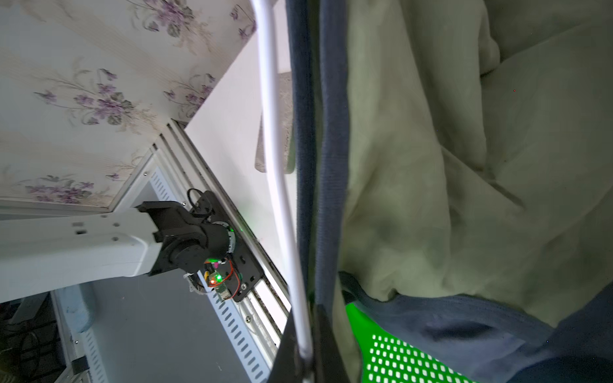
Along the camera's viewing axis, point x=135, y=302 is 487 millimeters out.
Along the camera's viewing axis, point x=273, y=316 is 361 millimeters out.
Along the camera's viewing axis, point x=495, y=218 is 159 millimeters out.
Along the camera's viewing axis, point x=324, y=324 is 80 millimeters out.
